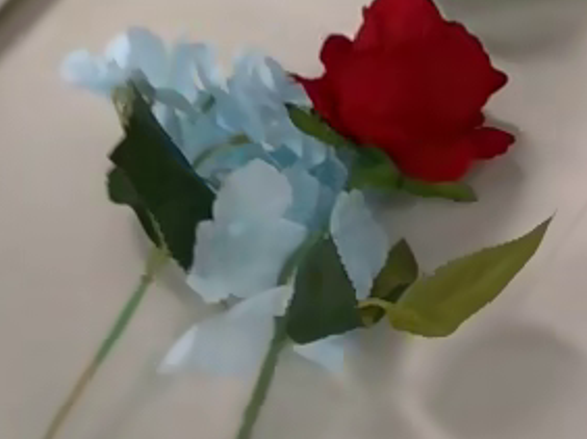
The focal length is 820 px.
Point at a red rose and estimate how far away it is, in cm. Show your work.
Location: (409, 82)
Endpoints: (354, 39), (489, 157)
Size in the image = sqrt((489 - 354)**2 + (157 - 39)**2) = 179 px
True size ~ 7.3 cm
Depth = focal length * true size / size in the image = 820 * 7.3 / 179 = 33.4 cm
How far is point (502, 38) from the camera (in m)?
0.40
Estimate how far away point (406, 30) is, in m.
0.32
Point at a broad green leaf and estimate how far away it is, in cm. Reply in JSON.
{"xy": [446, 298], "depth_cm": 28.7}
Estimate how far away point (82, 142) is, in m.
0.48
